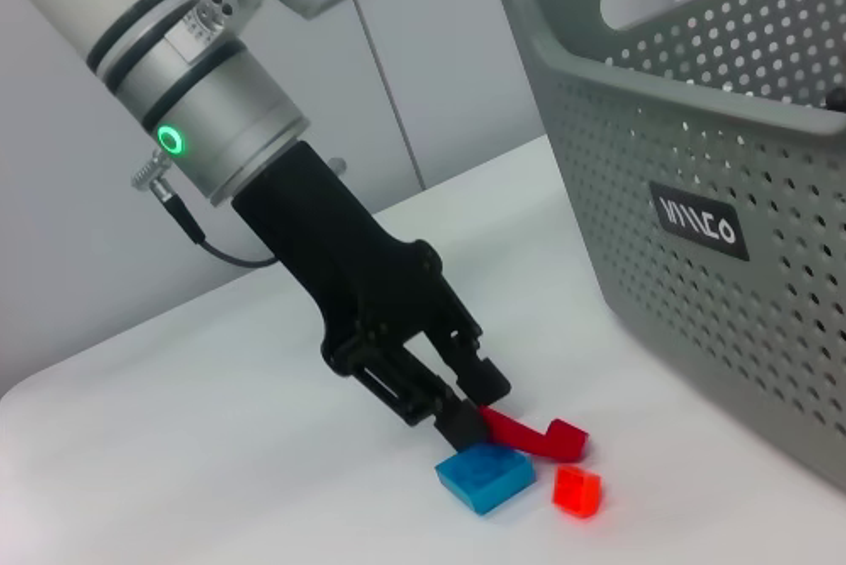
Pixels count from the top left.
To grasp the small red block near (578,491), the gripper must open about 0.019 m.
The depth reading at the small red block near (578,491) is 0.418 m.
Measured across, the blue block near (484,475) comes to 0.034 m.
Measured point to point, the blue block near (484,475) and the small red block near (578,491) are 0.046 m apart.
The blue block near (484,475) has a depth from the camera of 0.450 m.
